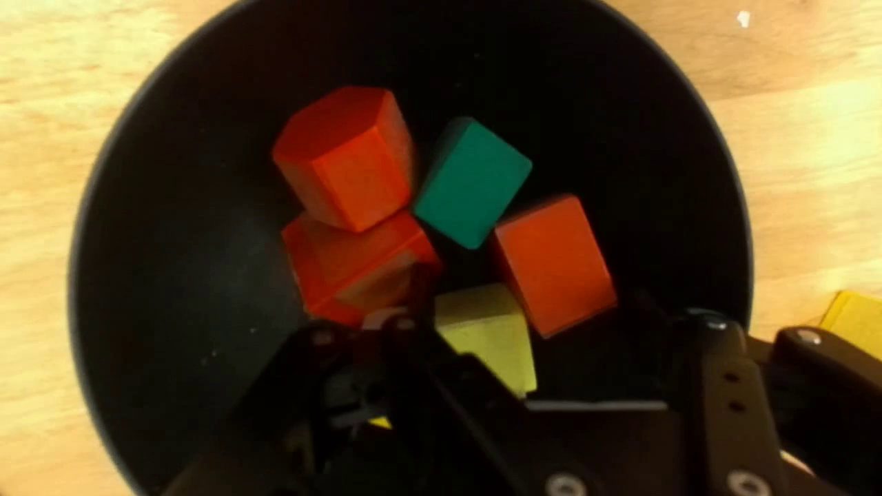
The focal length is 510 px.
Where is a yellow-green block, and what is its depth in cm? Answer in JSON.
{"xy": [479, 314], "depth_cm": 15.6}
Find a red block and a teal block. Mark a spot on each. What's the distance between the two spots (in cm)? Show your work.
Red block: at (344, 143), depth ≈ 13.7 cm
Teal block: at (479, 171), depth ≈ 15.1 cm
Gap across the image ≈ 3.8 cm
Depth gap = 15.1 - 13.7 = 1.4 cm
Distance = √(gap across the image² + depth gap²) = √(3.8² + 1.4²) = 4.0 cm
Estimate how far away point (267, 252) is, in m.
0.173
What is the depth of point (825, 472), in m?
0.110
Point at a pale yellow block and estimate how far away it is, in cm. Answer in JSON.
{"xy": [852, 319], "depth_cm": 20.8}
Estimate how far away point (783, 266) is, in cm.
21.3
